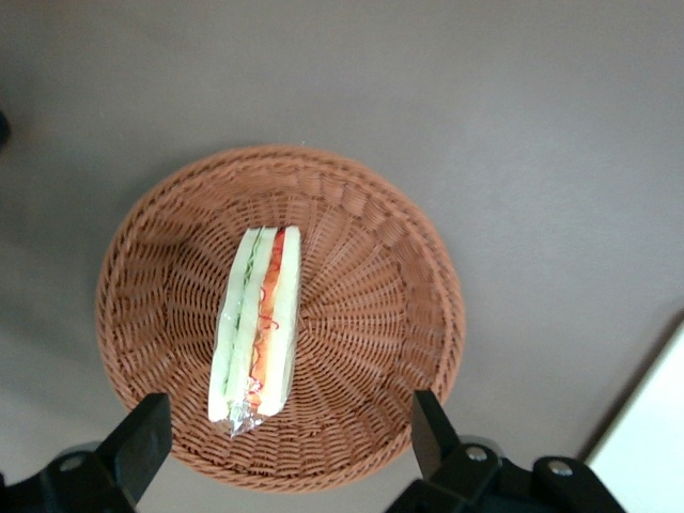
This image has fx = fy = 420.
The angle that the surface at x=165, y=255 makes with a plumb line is 37 degrees.
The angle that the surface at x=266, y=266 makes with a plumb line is 49 degrees.
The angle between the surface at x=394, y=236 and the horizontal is 57 degrees.
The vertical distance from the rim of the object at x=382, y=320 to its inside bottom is 0.041m.
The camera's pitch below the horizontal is 79 degrees.
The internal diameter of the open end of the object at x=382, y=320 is 0.275m.
